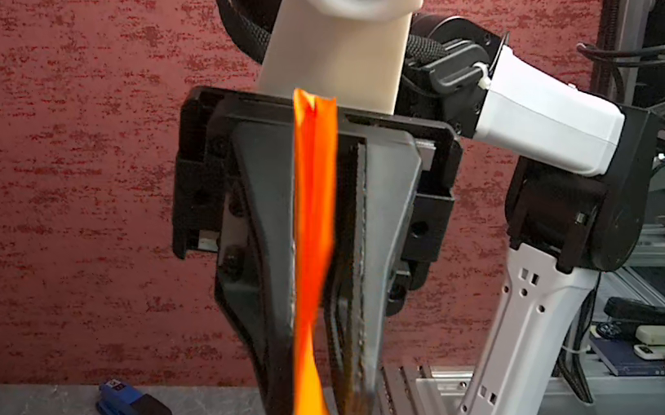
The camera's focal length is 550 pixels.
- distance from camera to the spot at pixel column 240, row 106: 18.2 cm
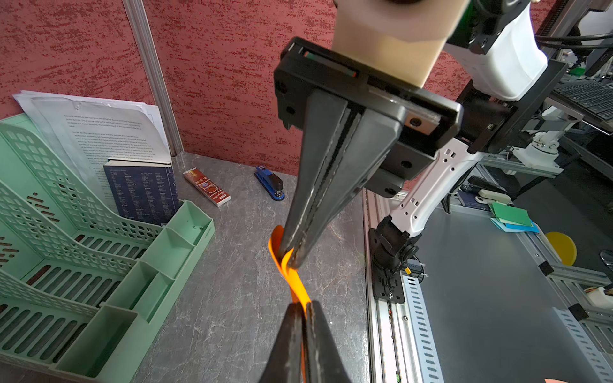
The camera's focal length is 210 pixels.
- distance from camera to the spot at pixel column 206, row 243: 55.0 cm
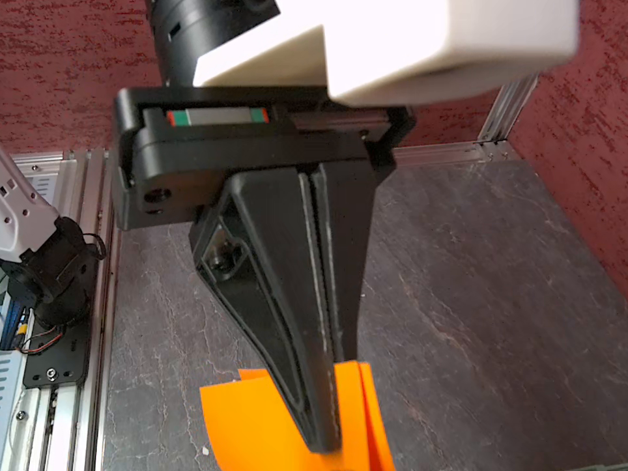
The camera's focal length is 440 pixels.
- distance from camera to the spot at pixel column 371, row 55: 7.4 cm
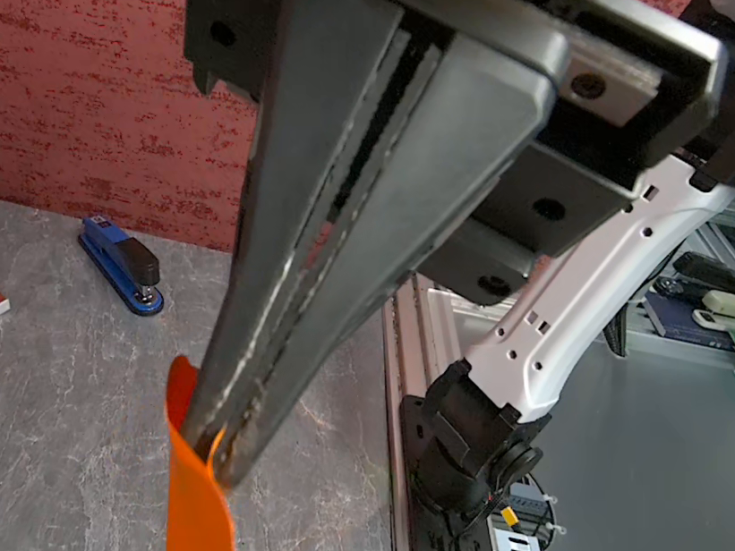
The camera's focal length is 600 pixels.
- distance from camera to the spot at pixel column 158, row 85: 68.1 cm
